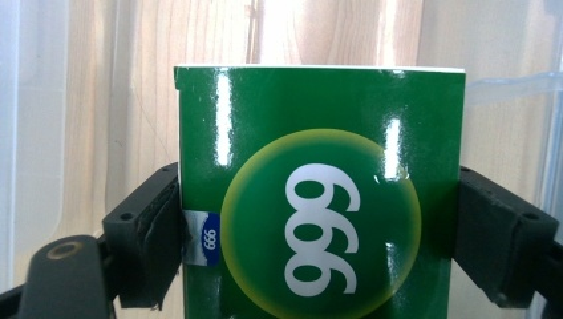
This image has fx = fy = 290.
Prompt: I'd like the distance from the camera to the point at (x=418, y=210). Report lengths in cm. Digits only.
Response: 7.3

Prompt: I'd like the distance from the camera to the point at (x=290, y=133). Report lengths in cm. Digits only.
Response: 7.1

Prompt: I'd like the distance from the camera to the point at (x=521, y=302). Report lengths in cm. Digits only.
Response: 6.5

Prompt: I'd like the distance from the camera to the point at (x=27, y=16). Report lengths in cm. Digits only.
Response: 17.5

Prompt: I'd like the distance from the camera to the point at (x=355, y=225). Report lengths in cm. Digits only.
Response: 7.2

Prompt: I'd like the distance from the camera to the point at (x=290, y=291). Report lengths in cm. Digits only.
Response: 7.5

